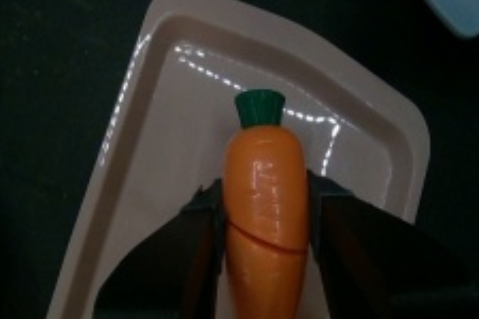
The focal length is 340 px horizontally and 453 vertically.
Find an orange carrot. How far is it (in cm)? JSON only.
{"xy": [265, 275], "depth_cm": 11.7}
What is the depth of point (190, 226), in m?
0.101
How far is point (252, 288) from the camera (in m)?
0.119
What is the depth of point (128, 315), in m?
0.071
